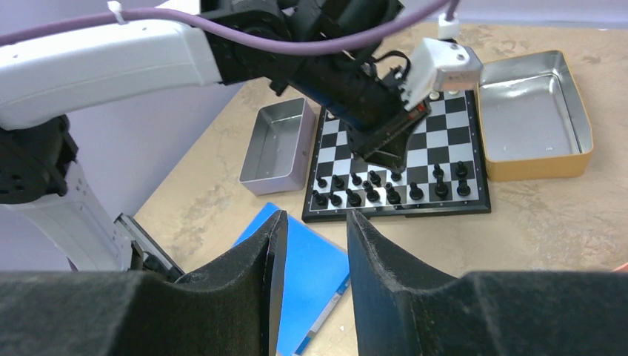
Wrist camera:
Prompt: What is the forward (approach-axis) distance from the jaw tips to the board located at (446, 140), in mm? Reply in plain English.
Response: Moving straight along its axis, the tool tip reaches the level of the board after 280mm.

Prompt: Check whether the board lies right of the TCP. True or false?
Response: true

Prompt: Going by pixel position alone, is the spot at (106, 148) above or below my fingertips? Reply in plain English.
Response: In the picture, the spot at (106, 148) is above the fingertips.

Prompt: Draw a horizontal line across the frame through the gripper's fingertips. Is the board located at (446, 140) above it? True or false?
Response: True.

